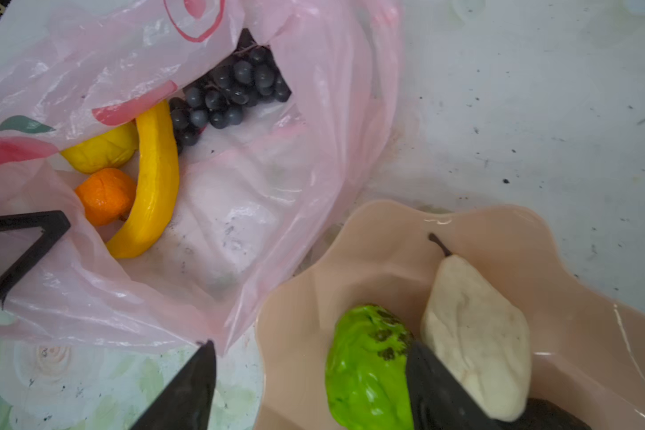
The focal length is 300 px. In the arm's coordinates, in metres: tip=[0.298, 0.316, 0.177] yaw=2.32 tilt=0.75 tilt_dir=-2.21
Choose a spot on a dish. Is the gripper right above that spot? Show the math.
Dish: pixel (383, 226)
Where the gripper would land: (338, 312)
Error right in the image ≈ 0.035 m
Error up in the image ≈ 0.056 m
Image right, in the arm's axes = (cos(yaw), sin(yaw)) = (cos(2.32), sin(2.32)) = (-0.681, 0.732)
Image up, in the arm's axes = (-sin(yaw), cos(yaw)) = (-0.732, -0.681)
Move = error right · image right + error up · image up = 0.035 · (-0.681, 0.732) + 0.056 · (-0.732, -0.681) = (-0.065, -0.013) m
Goal = tip + move = (0.298, 0.316) + (-0.065, -0.013) = (0.233, 0.303) m
Distance to move = √((-0.065)² + (-0.013)²) = 0.066 m
Lined up (within 0.02 m)? 0.066 ≥ 0.02, so no
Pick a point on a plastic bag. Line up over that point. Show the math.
Plastic bag: pixel (258, 208)
Where the gripper would land: (338, 312)
Error right in the image ≈ -0.077 m
Error up in the image ≈ 0.085 m
Image right, in the arm's axes = (cos(yaw), sin(yaw)) = (cos(2.32), sin(2.32)) = (-0.681, 0.732)
Image up, in the arm's axes = (-sin(yaw), cos(yaw)) = (-0.732, -0.681)
Move = error right · image right + error up · image up = -0.077 · (-0.681, 0.732) + 0.085 · (-0.732, -0.681) = (-0.010, -0.114) m
Goal = tip + move = (0.298, 0.316) + (-0.010, -0.114) = (0.288, 0.202) m
Distance to move = √((-0.010)² + (-0.114)²) = 0.114 m
Lined up before the move (within 0.02 m)? 0.114 ≥ 0.02, so no
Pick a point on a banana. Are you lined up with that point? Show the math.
Banana: pixel (156, 183)
Where the gripper would land: (338, 312)
Error right in the image ≈ -0.158 m
Error up in the image ≈ 0.100 m
Image right, in the arm's axes = (cos(yaw), sin(yaw)) = (cos(2.32), sin(2.32)) = (-0.681, 0.732)
Image up, in the arm's axes = (-sin(yaw), cos(yaw)) = (-0.732, -0.681)
Move = error right · image right + error up · image up = -0.158 · (-0.681, 0.732) + 0.100 · (-0.732, -0.681) = (0.034, -0.184) m
Goal = tip + move = (0.298, 0.316) + (0.034, -0.184) = (0.332, 0.132) m
Distance to move = √(0.034² + (-0.184)²) = 0.187 m
Lined up (within 0.02 m)? 0.187 ≥ 0.02, so no
